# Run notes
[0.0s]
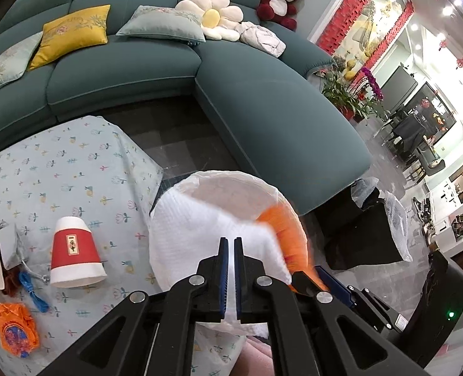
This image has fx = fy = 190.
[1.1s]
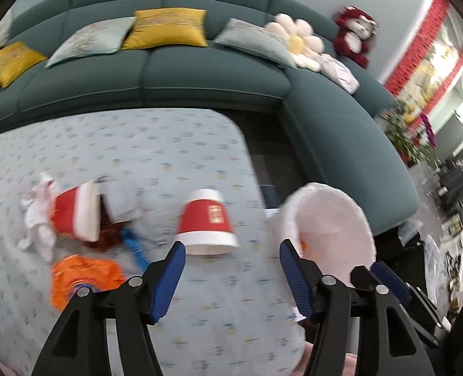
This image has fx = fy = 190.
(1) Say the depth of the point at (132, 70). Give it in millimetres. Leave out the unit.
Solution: 611
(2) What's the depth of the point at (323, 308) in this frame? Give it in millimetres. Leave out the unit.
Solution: 62
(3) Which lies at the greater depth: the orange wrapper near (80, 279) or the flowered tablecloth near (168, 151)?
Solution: flowered tablecloth
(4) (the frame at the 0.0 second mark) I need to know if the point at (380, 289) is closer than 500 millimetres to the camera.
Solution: No
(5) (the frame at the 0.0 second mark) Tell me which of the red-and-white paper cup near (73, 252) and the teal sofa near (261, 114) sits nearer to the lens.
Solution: red-and-white paper cup
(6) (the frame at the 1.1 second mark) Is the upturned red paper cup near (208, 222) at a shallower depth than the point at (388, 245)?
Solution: Yes
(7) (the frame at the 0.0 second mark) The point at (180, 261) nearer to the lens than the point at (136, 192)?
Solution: Yes
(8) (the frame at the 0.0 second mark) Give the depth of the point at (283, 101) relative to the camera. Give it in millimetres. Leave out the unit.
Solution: 663
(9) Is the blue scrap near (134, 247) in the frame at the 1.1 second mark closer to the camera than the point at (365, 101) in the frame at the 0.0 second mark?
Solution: Yes
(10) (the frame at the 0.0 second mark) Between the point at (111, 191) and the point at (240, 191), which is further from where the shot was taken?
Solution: point at (240, 191)
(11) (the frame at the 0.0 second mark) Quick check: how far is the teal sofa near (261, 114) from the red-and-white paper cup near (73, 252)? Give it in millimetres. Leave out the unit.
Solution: 600
